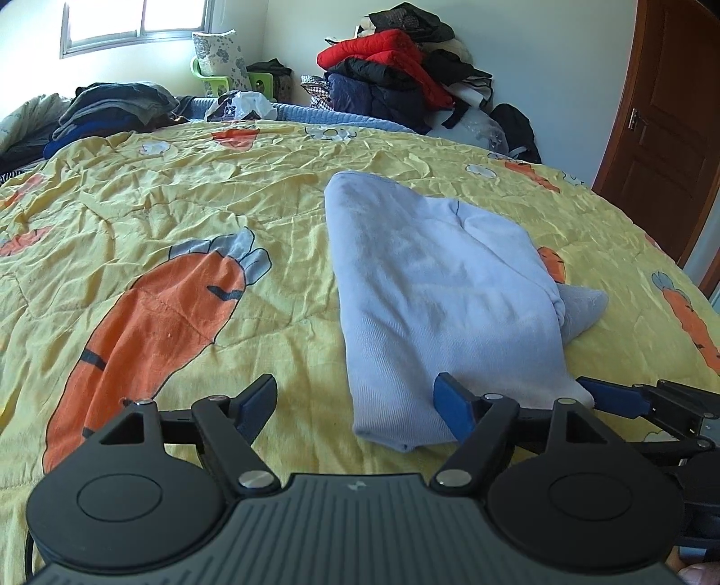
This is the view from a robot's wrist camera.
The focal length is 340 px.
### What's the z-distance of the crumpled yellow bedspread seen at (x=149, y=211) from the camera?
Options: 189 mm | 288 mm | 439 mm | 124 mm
288 mm

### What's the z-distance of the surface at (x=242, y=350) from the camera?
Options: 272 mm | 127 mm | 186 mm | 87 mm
186 mm

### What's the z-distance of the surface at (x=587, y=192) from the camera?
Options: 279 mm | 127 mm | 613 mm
613 mm

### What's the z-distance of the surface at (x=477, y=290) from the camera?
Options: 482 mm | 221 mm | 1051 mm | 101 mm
221 mm

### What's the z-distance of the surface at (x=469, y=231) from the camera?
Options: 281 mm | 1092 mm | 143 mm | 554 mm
281 mm

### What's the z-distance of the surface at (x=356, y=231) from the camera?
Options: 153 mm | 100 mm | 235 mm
235 mm

